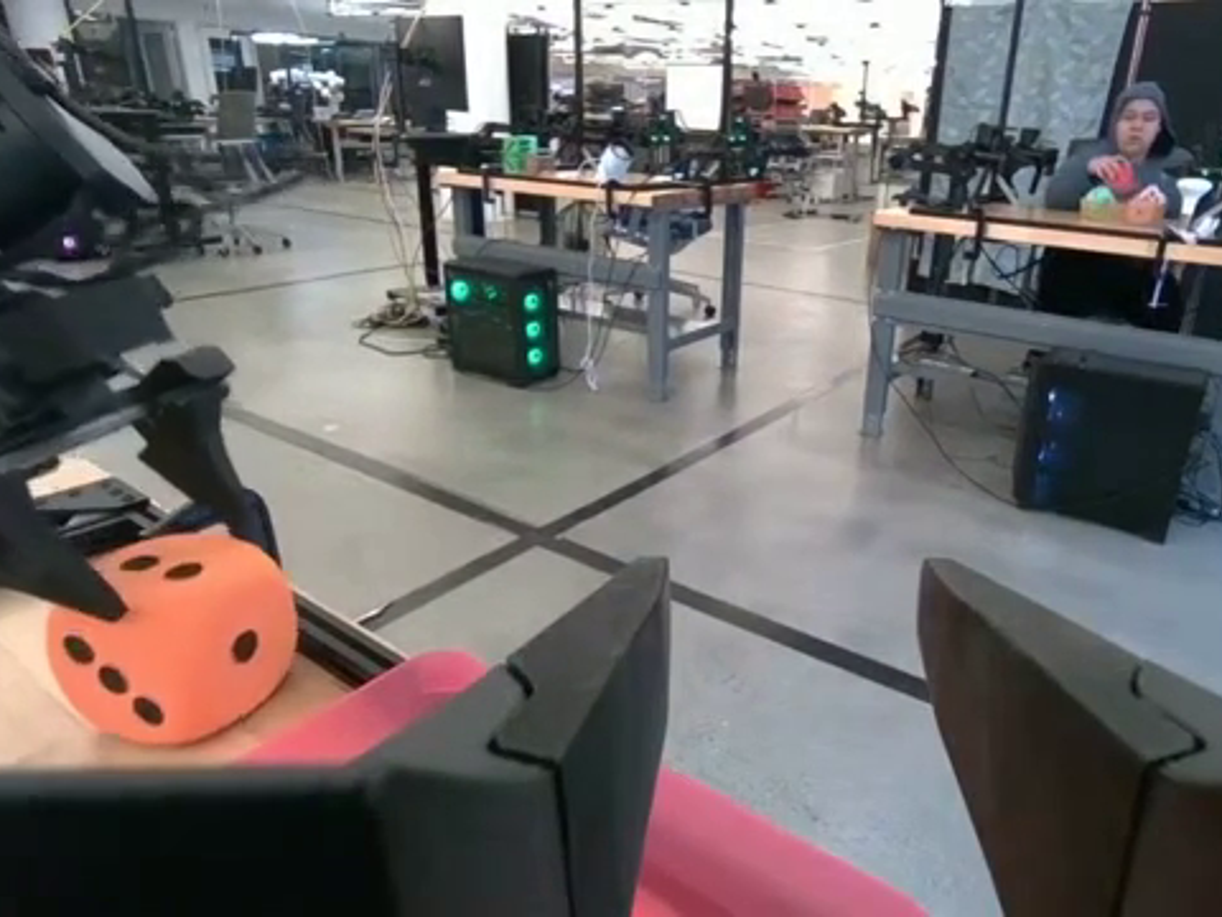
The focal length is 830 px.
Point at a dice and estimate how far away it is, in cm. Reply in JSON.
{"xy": [166, 673], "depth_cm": 38.7}
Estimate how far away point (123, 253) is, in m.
0.397
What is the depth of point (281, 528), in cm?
235.8
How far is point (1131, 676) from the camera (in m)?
0.071
